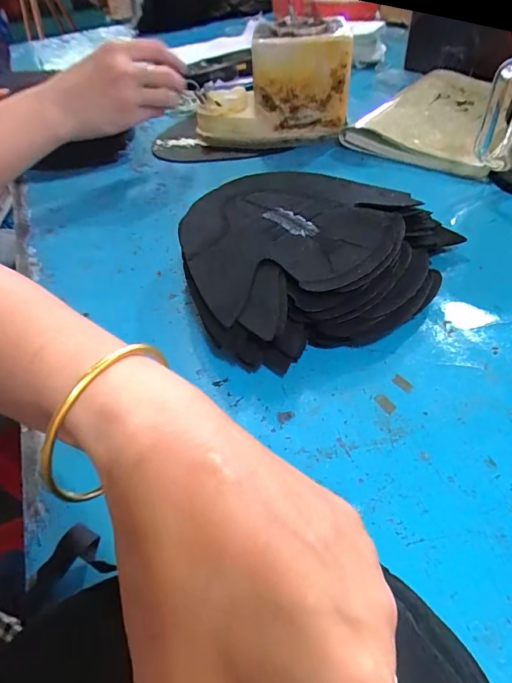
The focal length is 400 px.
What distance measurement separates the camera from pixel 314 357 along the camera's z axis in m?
0.286

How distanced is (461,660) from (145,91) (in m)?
0.536

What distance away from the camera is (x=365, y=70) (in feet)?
2.457

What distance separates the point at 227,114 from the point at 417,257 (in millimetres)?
369

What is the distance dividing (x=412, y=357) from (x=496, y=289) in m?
0.108

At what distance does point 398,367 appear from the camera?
278mm

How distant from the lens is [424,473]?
0.743 feet

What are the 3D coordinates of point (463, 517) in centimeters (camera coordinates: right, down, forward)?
(11.0, 9.3, 20.9)

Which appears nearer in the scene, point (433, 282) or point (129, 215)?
point (433, 282)

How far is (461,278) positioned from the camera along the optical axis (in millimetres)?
333

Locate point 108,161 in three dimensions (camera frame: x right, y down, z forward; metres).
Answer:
(-0.196, -0.239, 0.527)

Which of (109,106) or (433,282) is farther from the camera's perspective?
(109,106)

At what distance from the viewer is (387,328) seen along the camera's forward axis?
0.941 ft

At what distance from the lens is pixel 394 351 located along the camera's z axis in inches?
11.27

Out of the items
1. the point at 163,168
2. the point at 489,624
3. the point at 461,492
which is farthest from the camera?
the point at 163,168

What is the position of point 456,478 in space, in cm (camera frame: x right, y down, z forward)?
(11.2, 7.7, 22.2)

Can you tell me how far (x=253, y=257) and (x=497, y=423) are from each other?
0.628ft

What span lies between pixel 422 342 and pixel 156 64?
40.3 cm

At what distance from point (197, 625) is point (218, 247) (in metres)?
0.250

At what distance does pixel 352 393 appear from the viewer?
0.266 meters

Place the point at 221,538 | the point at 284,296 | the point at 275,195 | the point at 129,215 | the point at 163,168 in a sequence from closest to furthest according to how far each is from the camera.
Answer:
the point at 221,538 → the point at 284,296 → the point at 275,195 → the point at 129,215 → the point at 163,168

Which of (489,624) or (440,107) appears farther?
(440,107)

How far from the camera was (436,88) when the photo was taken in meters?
0.572
